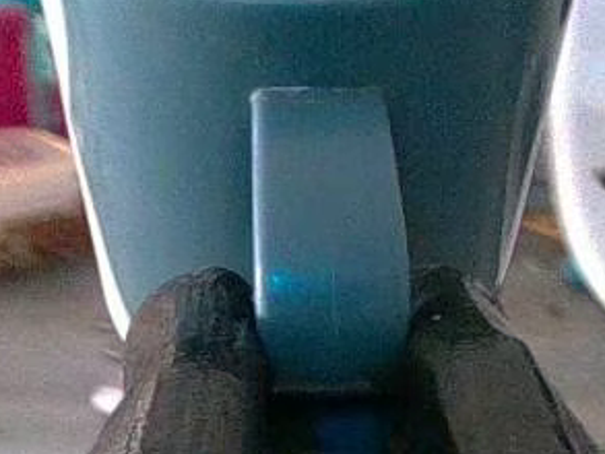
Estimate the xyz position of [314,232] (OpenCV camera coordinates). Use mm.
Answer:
(1, 1, 84)

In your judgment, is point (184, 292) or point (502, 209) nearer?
point (184, 292)

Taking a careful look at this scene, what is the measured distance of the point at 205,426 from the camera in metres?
0.066

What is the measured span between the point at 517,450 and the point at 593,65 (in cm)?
40.0

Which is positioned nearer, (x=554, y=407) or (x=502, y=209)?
(x=554, y=407)

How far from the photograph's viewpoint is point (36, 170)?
51.2 centimetres

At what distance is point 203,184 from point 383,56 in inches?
1.11

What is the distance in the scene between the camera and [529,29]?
0.106m

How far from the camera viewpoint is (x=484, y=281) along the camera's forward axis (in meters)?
0.136

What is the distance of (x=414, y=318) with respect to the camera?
0.084 meters

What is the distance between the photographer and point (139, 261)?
0.123 metres

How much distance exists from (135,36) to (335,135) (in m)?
0.028

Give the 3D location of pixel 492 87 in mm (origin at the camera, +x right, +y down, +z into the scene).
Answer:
(24, -18, 107)

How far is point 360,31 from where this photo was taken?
3.69 inches

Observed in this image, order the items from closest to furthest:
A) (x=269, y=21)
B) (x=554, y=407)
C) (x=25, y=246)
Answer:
(x=554, y=407)
(x=269, y=21)
(x=25, y=246)

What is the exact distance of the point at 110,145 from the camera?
0.376 ft

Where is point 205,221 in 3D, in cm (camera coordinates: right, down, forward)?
(-1.3, -0.1, 11.0)

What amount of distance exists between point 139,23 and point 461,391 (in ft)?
0.184

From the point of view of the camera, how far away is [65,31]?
0.365ft

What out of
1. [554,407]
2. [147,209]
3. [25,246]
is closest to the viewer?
[554,407]
